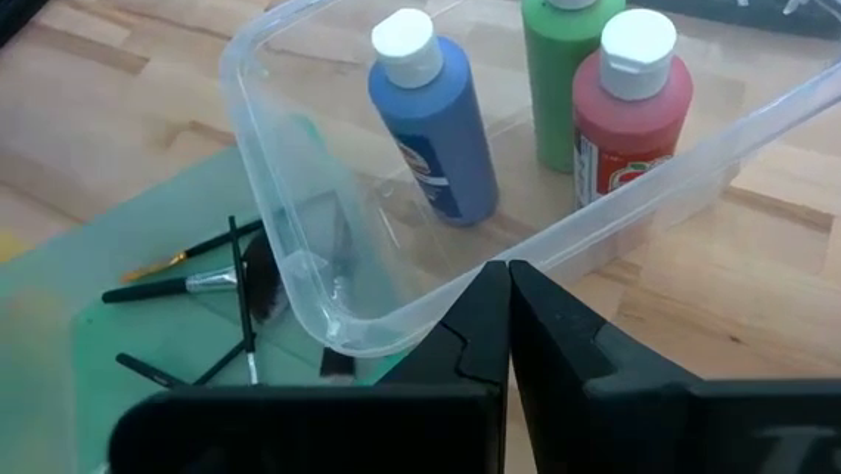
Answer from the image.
Which side of the blue-purple paint bottle @ 421,89, left or right in the image, would need padding to protect it from a sideways knock against the handle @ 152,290?
left
If this photo were rotated 180 degrees, which side of the handle would the blue-purple paint bottle @ 421,89 be on: left or right?
left
Suppose a laser rangefinder on the camera measures both. Which reflection returns sooner, the handle or the blue-purple paint bottle @ 421,89?
the blue-purple paint bottle
Plotting raw top-origin pixel (x, y) centers on a standard y-up chart, which point sits nearer the chart's bottom, the blue-purple paint bottle @ 421,89 or the handle?
the blue-purple paint bottle
When painting this scene from back to front, would the handle be painted before the blue-purple paint bottle @ 421,89?
yes
